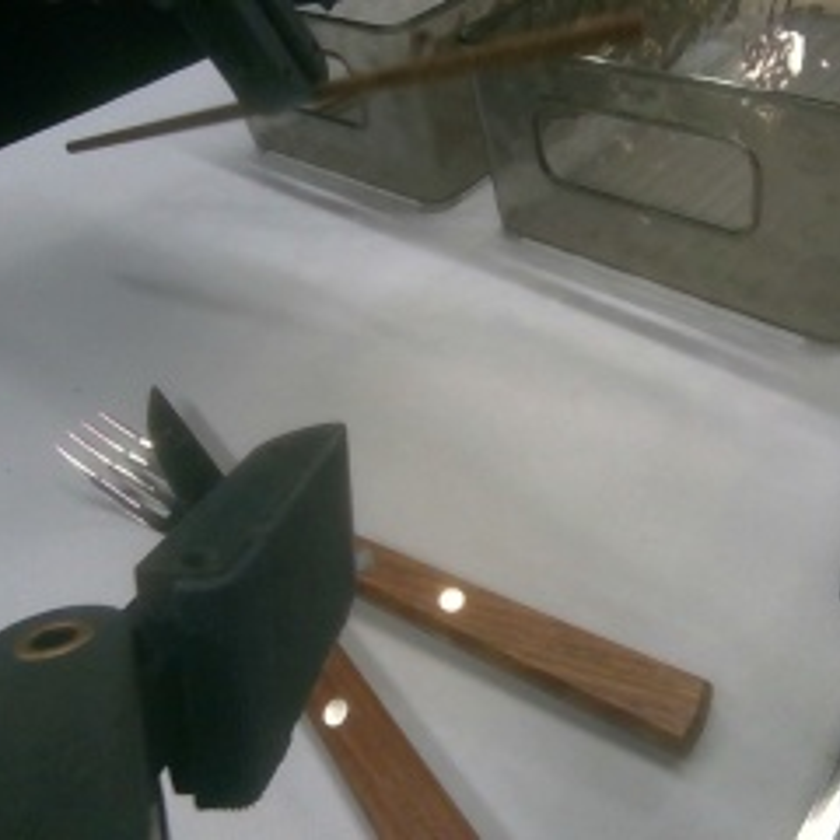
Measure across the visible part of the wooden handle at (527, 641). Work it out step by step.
Real size ≈ 1.5 cm
Endpoints: (514, 674), (540, 613)
Size in the image = √((540 - 514)² + (674 - 613)²) = 66 px
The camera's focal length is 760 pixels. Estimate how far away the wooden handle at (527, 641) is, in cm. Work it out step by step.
Depth = focal length × real size / size in the image = 760 × 1.5 / 66 = 17.3 cm
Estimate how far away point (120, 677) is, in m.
0.057
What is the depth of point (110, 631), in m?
0.063
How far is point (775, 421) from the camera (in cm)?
21.9
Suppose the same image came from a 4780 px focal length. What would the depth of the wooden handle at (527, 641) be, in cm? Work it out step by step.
Depth = focal length × real size / size in the image = 4780 × 1.5 / 66 = 108.6 cm
